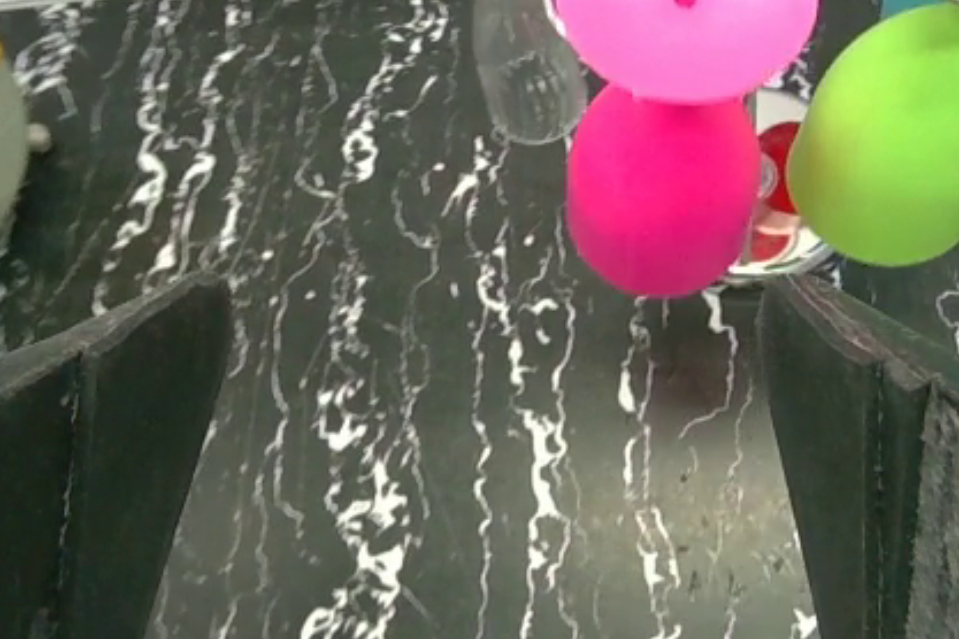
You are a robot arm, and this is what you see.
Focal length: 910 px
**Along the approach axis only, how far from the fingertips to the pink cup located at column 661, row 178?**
129 mm in the pointing direction.

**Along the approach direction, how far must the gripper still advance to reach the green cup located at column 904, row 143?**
135 mm along the approach axis.

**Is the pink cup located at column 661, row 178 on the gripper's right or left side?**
right

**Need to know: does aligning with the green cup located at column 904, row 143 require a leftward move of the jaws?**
No.

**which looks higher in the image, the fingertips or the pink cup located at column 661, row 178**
In the image, the pink cup located at column 661, row 178 appears higher than the fingertips.

